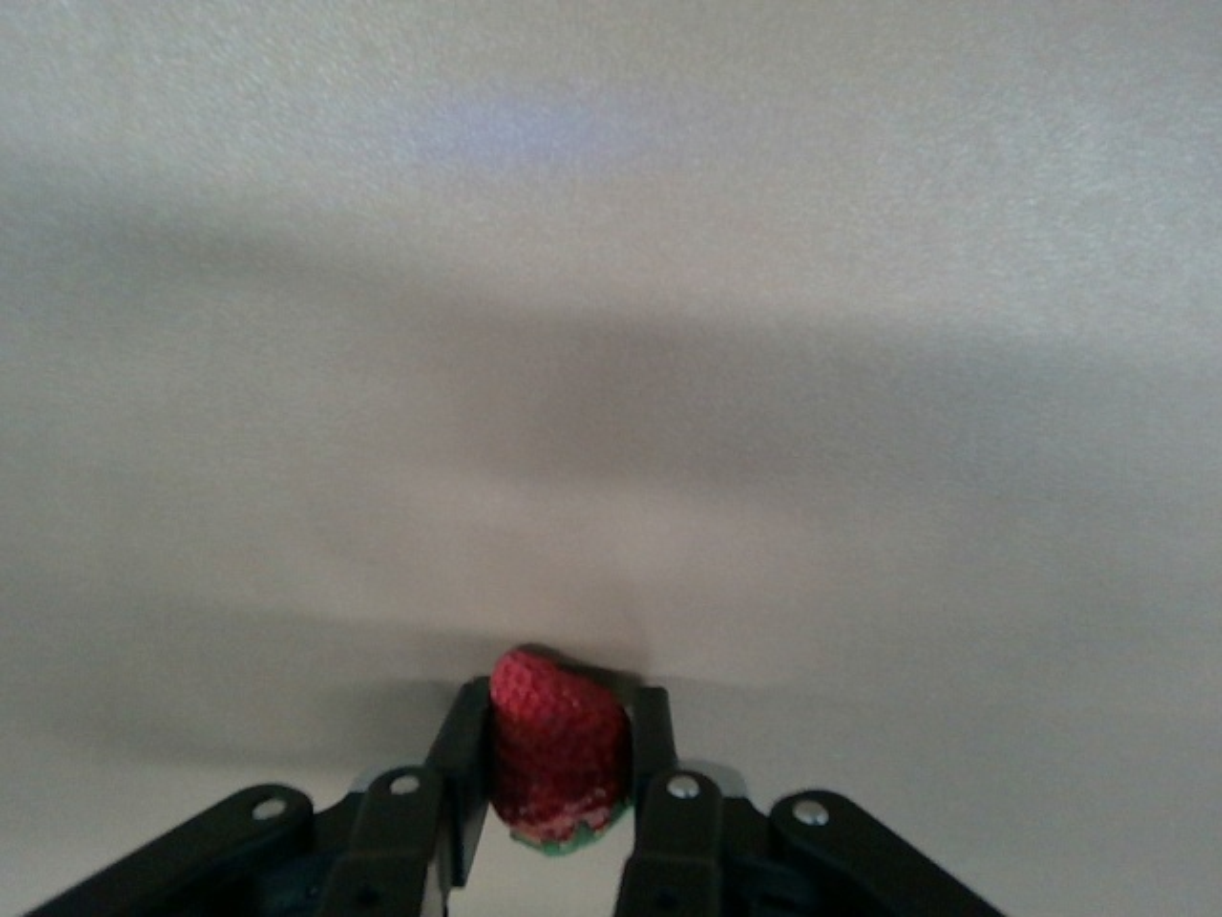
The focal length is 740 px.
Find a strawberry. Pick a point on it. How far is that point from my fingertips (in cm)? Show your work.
Where the fingertips would meet: pixel (567, 730), depth: about 16.4 cm
Strawberry: pixel (562, 736), depth: about 14.0 cm
Ahead = object depth - fingertip depth = 14.0 - 16.4 = -2.4 cm
Right of the fingertips: about 0.1 cm
Down from the fingertips: about -0.8 cm
Distance = sqrt(ahead^2 + right^2 + down^2) = sqrt((-2.4)^2 + 0.1^2 + (-0.8)^2) = 2.5 cm
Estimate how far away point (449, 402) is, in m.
0.139
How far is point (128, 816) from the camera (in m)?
0.162
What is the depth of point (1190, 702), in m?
0.169
